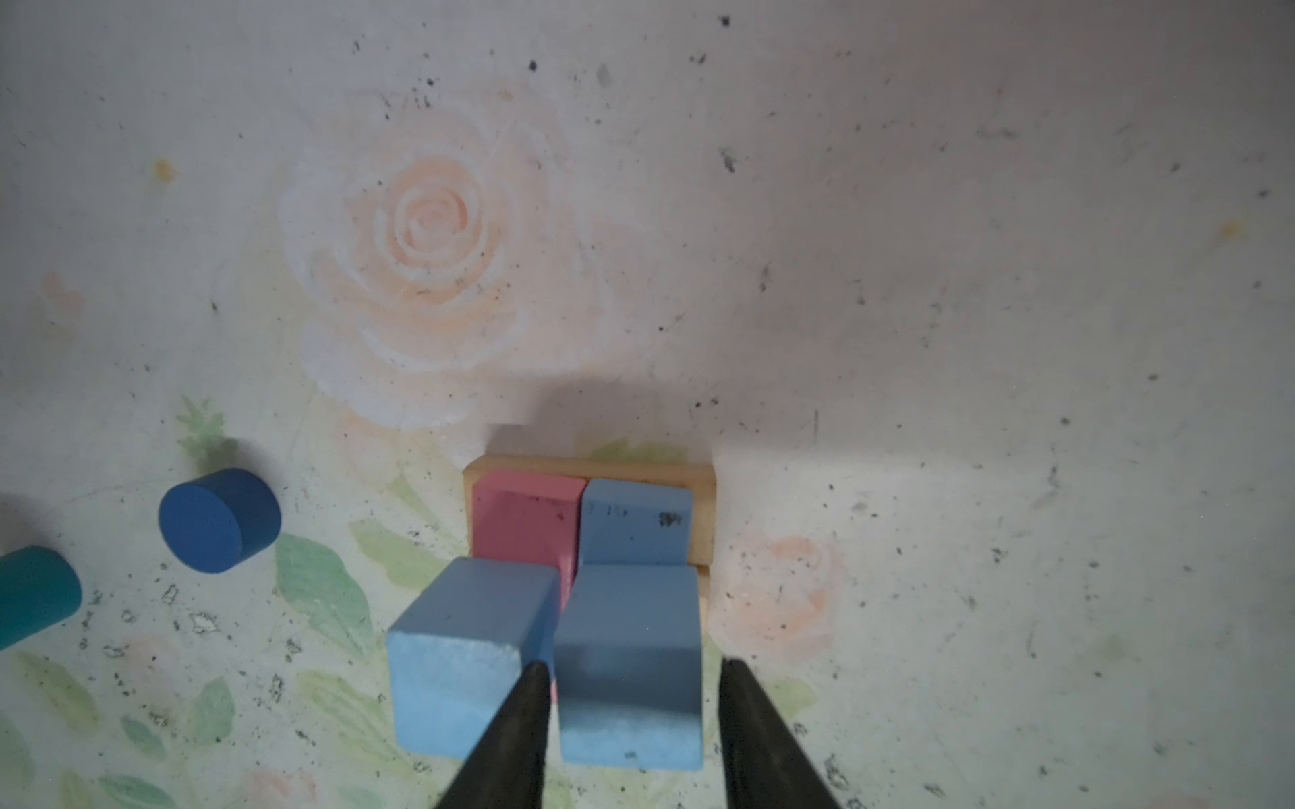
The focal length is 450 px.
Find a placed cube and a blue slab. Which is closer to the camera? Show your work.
Placed cube: at (636, 518), depth ≈ 11.6 cm
Blue slab: at (469, 633), depth ≈ 9.5 cm
Compare the depths: 9.5 < 11.6
Closer to the camera: blue slab
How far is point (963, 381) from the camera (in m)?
0.129
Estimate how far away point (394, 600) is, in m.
0.165
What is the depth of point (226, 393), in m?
0.154
